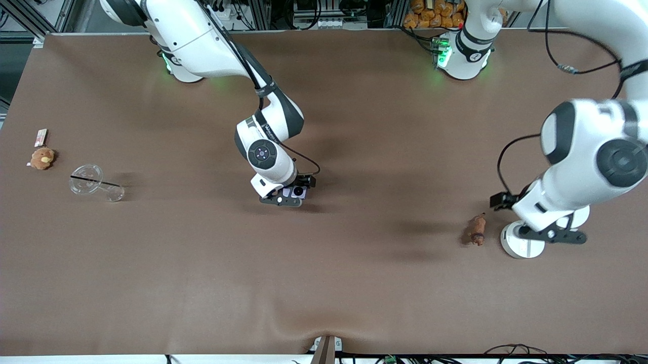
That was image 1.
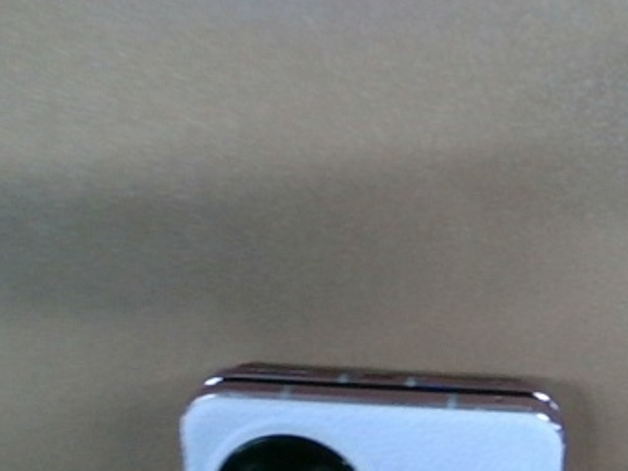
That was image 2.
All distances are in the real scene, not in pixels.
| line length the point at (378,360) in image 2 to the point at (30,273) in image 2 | 3 in |
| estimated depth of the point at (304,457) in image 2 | 5 in |
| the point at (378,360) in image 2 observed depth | 6 in |
